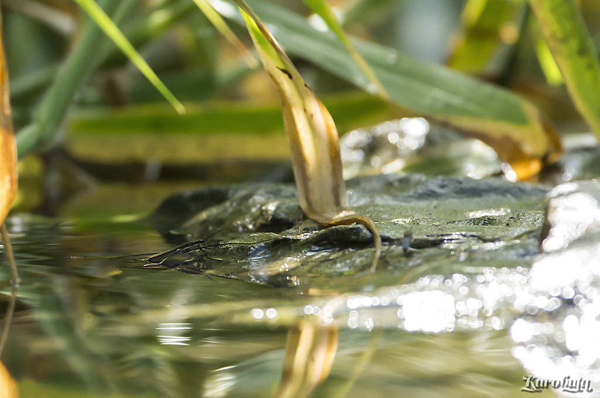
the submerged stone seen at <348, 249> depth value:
15.3 centimeters.
